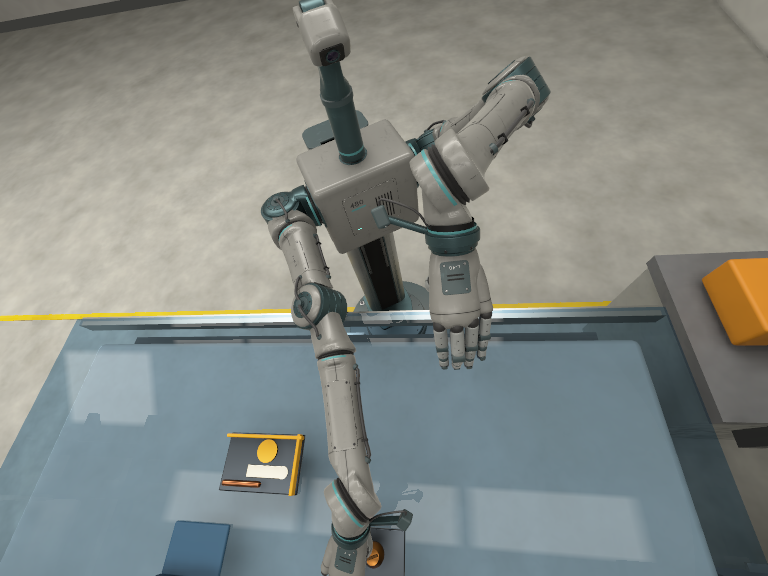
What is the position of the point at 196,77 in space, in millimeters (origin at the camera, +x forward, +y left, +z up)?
(3567, 2048, 2299)

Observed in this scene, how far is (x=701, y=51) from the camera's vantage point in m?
2.60

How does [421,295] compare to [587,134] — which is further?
[587,134]

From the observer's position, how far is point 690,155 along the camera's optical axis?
2137 millimetres

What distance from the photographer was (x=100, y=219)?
105.54 inches

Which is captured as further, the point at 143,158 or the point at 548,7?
the point at 548,7

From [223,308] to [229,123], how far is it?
77.91 inches

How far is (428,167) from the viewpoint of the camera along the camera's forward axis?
1.115 ft

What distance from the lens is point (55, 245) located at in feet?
8.56

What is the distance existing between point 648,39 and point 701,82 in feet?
2.19

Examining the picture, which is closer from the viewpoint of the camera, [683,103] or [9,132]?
[683,103]

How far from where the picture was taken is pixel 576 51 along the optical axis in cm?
282.5

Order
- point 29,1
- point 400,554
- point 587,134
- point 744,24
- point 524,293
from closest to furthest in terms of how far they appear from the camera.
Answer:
point 400,554 → point 524,293 → point 587,134 → point 744,24 → point 29,1

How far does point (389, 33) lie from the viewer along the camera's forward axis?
342.0cm

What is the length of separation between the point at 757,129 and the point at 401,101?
2484 mm

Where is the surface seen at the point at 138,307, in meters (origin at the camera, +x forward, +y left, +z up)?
(2.198, 1.653, -0.131)

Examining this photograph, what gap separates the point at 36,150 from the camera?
3.33 metres

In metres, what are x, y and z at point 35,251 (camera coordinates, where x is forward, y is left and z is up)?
(2.611, 2.786, 0.292)

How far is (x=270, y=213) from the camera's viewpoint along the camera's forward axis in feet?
2.51

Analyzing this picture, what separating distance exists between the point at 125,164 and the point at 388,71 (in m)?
2.58

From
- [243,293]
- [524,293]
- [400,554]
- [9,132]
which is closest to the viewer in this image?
[400,554]

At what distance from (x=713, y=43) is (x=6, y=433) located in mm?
5645

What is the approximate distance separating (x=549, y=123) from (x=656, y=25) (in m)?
1.57
